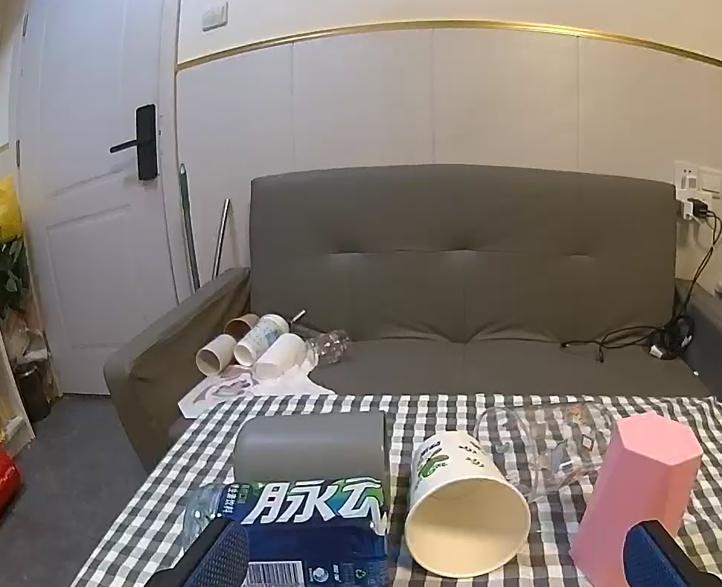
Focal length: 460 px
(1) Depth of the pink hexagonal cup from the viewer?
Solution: 18.6 cm.
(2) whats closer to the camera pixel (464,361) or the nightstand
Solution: I can't find the nightstand in this picture.
